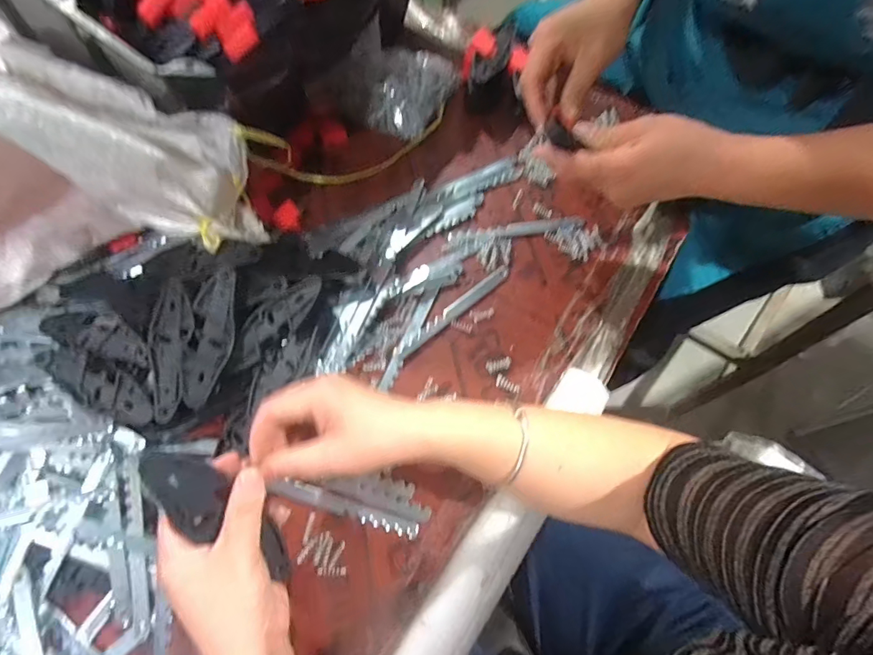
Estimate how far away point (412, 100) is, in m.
0.534
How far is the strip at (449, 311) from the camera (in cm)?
45.0
